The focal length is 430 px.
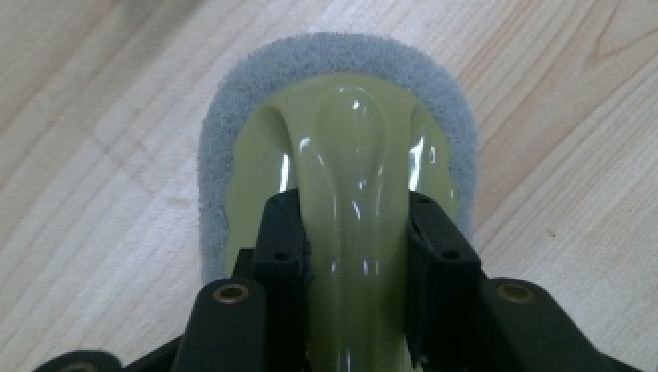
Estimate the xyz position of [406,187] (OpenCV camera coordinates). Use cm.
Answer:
(1.6, 0.0, 9.0)

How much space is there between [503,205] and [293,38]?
93 mm

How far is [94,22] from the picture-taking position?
14.3 cm

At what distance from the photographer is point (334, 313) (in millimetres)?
87

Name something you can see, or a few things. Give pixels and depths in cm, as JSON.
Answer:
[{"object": "scrubber", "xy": [340, 90], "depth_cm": 9.2}]

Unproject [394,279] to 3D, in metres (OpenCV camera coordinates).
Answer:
(0.013, 0.019, 0.089)

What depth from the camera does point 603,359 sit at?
5.8cm

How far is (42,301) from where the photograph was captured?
14.0 cm

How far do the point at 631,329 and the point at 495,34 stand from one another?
4.49 inches

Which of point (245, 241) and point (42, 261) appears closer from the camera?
point (245, 241)

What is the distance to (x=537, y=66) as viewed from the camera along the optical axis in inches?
6.10

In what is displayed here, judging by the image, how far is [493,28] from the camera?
0.507ft

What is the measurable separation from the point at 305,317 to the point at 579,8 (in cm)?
14.7

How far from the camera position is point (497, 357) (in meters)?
0.06

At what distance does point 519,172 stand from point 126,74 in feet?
0.46

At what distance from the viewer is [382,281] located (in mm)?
88

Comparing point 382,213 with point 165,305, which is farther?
point 165,305

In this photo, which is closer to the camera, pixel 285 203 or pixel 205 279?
pixel 285 203
